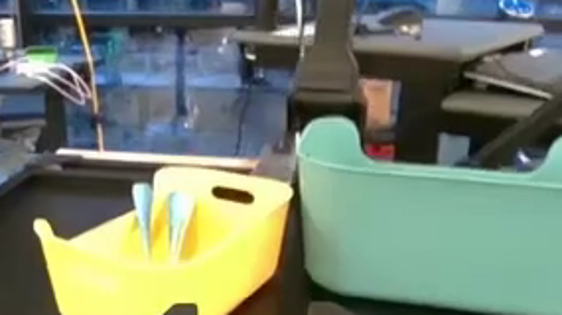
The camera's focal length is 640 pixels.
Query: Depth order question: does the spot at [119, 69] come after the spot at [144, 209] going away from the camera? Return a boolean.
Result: True
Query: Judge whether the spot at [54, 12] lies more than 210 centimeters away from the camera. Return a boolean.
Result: True
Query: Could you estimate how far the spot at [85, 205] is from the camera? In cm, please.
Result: Depth: 70.4 centimeters.
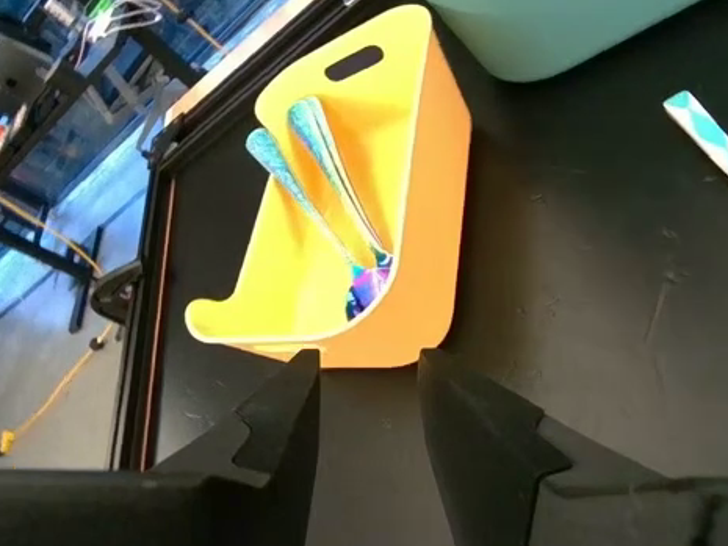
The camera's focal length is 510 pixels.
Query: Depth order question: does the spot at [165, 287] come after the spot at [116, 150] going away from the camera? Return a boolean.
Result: False
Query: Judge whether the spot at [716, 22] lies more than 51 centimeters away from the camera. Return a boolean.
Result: False
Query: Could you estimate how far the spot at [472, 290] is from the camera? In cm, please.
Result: Depth: 26.8 centimeters.
